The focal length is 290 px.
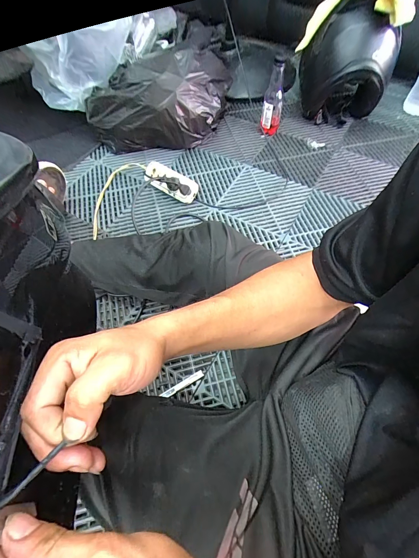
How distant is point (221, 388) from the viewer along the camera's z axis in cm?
53.8

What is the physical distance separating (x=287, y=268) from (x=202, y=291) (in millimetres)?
194

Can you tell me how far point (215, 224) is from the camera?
501 millimetres

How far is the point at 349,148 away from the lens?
0.86 meters

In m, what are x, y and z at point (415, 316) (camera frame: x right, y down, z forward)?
(0.164, 0.030, 0.230)

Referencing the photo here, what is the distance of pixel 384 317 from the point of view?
0.855 ft

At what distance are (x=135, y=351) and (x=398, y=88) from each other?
4.114ft

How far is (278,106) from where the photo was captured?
33.07 inches

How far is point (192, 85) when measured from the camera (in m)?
0.74

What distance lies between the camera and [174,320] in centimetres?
26.7

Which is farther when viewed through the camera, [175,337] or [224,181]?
[224,181]

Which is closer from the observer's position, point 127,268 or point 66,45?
point 127,268

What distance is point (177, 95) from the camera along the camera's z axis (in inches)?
28.60

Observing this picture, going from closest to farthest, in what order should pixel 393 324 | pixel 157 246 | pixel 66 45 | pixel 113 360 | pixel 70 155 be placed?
pixel 113 360, pixel 393 324, pixel 157 246, pixel 66 45, pixel 70 155

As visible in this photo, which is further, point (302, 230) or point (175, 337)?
point (302, 230)

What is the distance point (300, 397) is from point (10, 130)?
3.669ft

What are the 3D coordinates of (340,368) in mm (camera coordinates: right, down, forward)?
(152, 104, 334)

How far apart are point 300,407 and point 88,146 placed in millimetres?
874

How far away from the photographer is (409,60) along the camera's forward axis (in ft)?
3.12

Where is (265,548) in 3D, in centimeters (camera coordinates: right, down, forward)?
(5.0, 24.1, 25.9)

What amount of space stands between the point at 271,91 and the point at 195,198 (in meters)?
0.37

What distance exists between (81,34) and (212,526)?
1.01 metres

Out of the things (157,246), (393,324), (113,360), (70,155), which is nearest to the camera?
(113,360)
